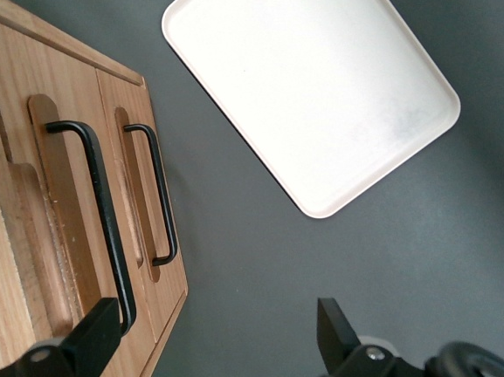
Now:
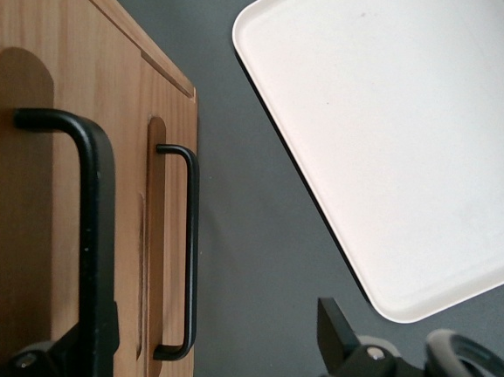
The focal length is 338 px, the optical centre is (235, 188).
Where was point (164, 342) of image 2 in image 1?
[158, 255]
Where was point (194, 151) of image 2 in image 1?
[151, 125]
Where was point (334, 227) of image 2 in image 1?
[265, 161]
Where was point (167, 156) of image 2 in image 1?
[132, 133]
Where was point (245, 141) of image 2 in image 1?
[189, 110]
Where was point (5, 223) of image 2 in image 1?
[59, 180]
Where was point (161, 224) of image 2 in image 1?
[138, 179]
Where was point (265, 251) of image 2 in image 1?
[221, 189]
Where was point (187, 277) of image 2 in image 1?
[163, 209]
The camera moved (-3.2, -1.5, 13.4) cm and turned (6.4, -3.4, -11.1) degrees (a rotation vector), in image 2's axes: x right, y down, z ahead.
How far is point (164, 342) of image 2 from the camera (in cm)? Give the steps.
Match in image 1: (158, 255)
Lens distortion: small
Corrected for the turn = (158, 255) rotated by (-6.4, 3.4, 11.1) degrees = (162, 279)
Parallax in y = 279 - 342 = -63 px
Pixels from centre = 279 - 188 = 91 px
Depth = (focal length * move down - pixels from centre * move ahead) / parallax = (338 * (-1.5) - 91 * 13.4) / (-63) = (-507 - 1219.4) / (-63) = -1726.4 / (-63) = 27.4 cm
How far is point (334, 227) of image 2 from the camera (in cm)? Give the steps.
Match in image 1: (265, 161)
Lens distortion: small
Corrected for the turn = (265, 161) rotated by (-6.4, 3.4, 11.1) degrees = (286, 207)
Parallax in x = 286 - 334 = -48 px
Pixels from centre = 286 - 235 = 51 px
Depth = (focal length * move right - pixels from centre * move ahead) / parallax = (338 * (-3.2) - 51 * 13.4) / (-48) = (-1081.6 - 683.4) / (-48) = -1765 / (-48) = 36.8 cm
